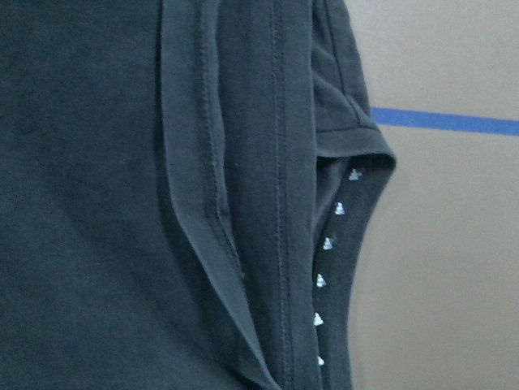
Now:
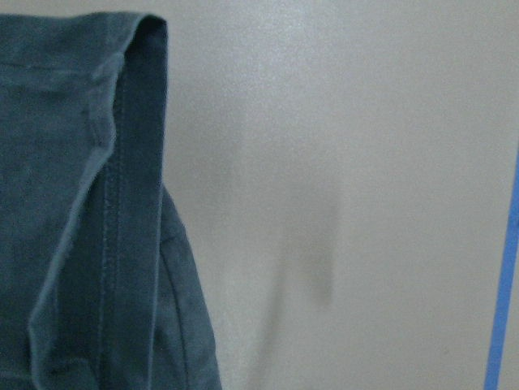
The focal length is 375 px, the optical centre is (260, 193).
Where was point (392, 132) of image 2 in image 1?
out of view
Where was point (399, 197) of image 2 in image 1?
out of view
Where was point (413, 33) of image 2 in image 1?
out of view
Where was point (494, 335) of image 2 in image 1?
out of view
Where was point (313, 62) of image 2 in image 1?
out of view
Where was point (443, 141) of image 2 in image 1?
out of view
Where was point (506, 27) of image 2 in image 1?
out of view
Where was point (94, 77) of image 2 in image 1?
out of view
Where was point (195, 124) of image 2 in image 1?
out of view
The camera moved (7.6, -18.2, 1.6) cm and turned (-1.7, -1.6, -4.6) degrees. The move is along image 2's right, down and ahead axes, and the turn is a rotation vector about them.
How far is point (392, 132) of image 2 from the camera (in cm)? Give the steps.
In image 1: out of view, so can't triangulate
Depth ~ 21.6 cm
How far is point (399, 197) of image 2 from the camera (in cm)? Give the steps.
In image 1: out of view, so can't triangulate
Depth ~ 21.7 cm
